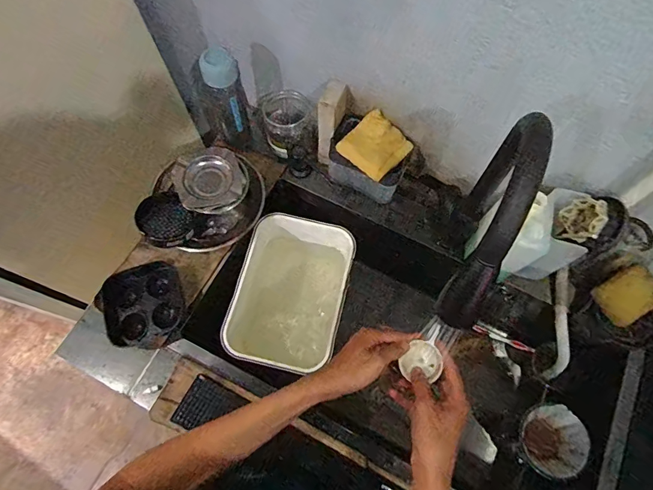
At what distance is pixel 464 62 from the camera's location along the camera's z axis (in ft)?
1.868

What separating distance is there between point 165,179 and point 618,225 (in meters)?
0.749

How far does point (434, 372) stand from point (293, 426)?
0.248m

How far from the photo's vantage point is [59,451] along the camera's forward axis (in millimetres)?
1578

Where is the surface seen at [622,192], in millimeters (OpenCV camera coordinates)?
(433, -77, 597)

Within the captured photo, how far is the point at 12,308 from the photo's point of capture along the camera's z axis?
5.868 ft

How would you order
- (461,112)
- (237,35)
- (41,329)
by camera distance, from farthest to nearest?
(41,329) → (237,35) → (461,112)

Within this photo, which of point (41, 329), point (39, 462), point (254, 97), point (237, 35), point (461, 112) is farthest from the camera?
point (41, 329)

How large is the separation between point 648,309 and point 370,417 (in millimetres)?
498

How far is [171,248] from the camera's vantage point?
74.5cm

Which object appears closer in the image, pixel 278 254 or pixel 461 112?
pixel 461 112

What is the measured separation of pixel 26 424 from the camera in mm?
1595

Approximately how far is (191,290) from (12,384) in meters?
1.437

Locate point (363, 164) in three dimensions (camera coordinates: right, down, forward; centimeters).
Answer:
(6.2, -13.6, 69.2)

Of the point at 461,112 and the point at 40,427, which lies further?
the point at 40,427

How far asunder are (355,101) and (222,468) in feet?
1.962

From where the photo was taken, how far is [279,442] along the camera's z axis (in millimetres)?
652

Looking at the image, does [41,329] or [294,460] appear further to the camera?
[41,329]

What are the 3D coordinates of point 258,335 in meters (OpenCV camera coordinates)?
(-0.145, 0.193, 0.875)

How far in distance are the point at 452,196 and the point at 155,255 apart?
1.811 feet

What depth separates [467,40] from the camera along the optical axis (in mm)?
541

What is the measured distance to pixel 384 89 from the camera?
0.683 metres

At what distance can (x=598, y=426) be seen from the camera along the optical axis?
689 mm
